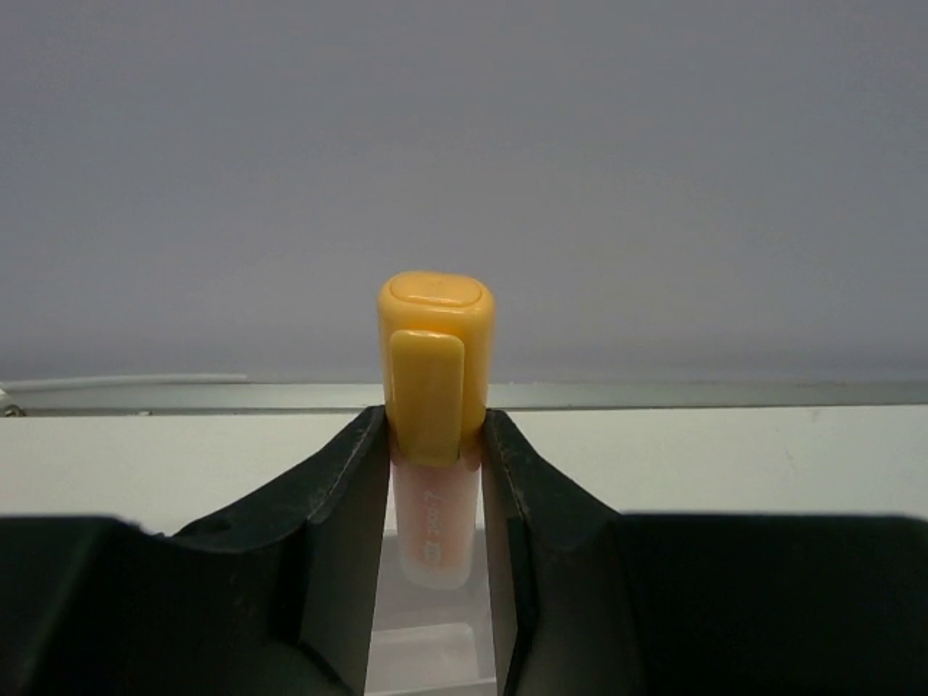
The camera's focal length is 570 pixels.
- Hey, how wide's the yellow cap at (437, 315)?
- 2.2cm.
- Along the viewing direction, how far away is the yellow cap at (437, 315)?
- 10.9cm.
